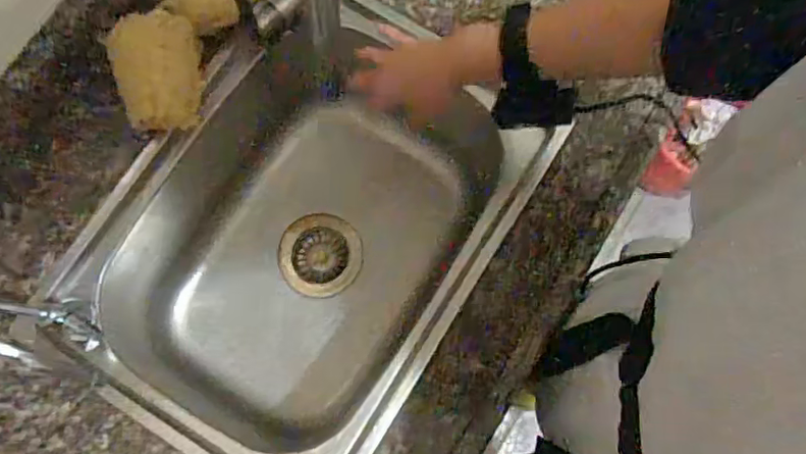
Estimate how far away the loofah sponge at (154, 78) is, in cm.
58.5
